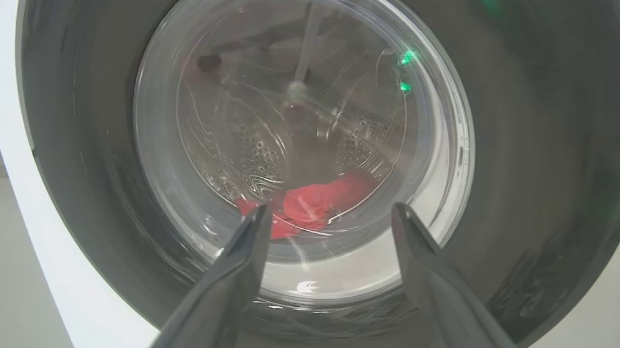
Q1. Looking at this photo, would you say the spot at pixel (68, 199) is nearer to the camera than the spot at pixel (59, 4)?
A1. No

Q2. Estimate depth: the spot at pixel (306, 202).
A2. 40.7 cm

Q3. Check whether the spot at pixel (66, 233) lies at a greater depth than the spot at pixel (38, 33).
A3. Yes

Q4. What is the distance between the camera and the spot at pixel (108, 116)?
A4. 29.0 cm

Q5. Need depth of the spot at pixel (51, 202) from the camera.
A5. 33.2 cm

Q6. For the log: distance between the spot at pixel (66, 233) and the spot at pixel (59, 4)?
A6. 24.2 cm

